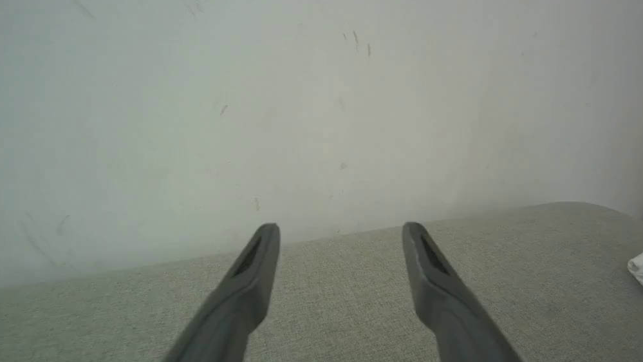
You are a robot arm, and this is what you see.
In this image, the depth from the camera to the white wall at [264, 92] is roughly 38.2 centimeters.
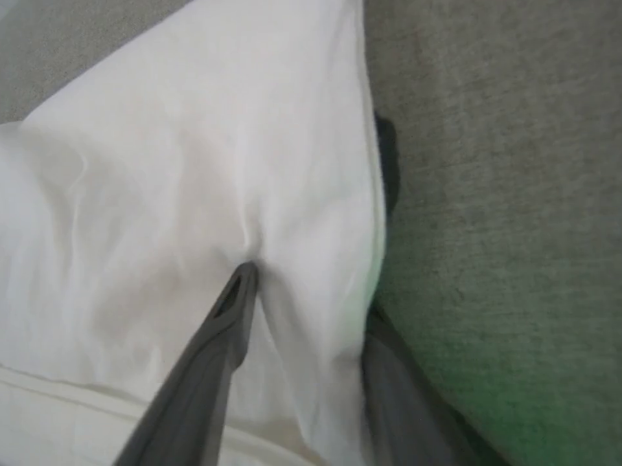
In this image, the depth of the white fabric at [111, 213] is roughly 14.0 centimeters.
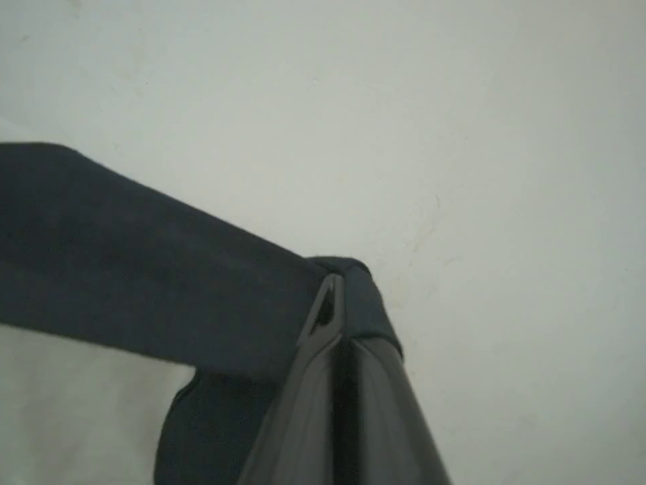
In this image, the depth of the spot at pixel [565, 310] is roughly 30.6 centimeters.
